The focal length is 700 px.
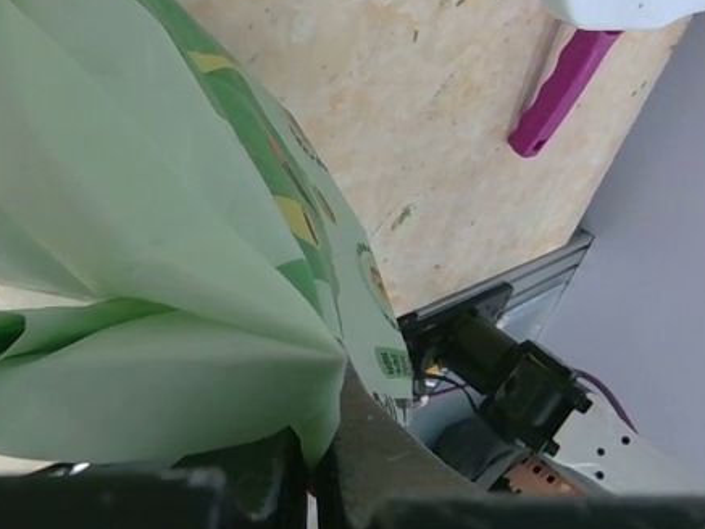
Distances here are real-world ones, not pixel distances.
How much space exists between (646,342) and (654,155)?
23.8 cm

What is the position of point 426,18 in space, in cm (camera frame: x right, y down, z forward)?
(4.1, -13.8, 39.3)

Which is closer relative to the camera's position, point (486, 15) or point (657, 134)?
point (486, 15)

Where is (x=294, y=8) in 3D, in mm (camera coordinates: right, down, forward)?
(-27, -116, 315)

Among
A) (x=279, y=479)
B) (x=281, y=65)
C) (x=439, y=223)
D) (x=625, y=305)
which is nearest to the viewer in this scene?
(x=279, y=479)

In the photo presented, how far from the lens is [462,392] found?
863 mm

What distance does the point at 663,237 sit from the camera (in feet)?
2.848

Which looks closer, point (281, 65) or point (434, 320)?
point (281, 65)

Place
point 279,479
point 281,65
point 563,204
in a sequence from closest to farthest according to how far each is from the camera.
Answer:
point 279,479
point 281,65
point 563,204

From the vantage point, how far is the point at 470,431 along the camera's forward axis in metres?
0.913

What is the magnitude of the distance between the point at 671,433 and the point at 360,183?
676mm

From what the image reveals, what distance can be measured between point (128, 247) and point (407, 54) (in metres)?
0.334

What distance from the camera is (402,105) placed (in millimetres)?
426

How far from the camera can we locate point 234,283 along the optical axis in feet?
0.302

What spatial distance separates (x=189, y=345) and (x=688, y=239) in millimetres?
872

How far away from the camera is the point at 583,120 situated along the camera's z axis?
0.667 meters

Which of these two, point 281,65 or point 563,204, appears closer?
point 281,65

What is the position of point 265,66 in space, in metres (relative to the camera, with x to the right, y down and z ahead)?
(-0.041, -0.092, 0.323)

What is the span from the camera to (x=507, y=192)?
628 millimetres

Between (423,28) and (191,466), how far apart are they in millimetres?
357

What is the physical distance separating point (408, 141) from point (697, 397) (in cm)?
63.1

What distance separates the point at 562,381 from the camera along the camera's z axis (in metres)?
0.616

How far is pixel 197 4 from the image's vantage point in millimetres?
275
